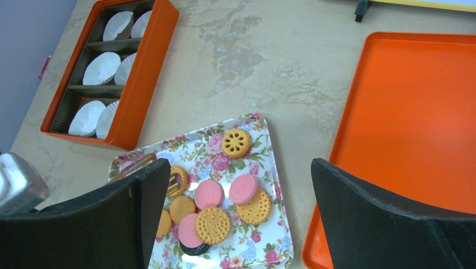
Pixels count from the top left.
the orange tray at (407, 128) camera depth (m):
0.292
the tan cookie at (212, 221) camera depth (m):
0.318
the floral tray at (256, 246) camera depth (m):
0.312
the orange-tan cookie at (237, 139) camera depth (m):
0.360
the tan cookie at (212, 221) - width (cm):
4.6
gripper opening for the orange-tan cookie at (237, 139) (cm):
4.4
